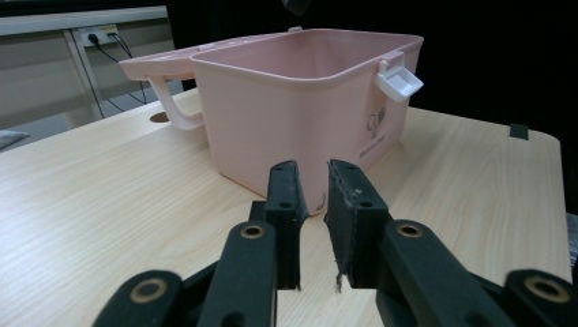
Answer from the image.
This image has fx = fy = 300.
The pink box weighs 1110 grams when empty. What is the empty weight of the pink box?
1110 grams

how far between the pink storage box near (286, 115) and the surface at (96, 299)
about 0.187 metres

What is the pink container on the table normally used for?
It is normally used for storing and carrying things.

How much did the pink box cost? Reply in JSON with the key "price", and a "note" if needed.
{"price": null, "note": "The price can't be told from the photo."}

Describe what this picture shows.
An open pink plastic storage box with a white latch sits on a light wooden table, with the black jaws of a gripper in front of it.

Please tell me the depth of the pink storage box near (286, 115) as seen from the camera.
about 0.218 metres

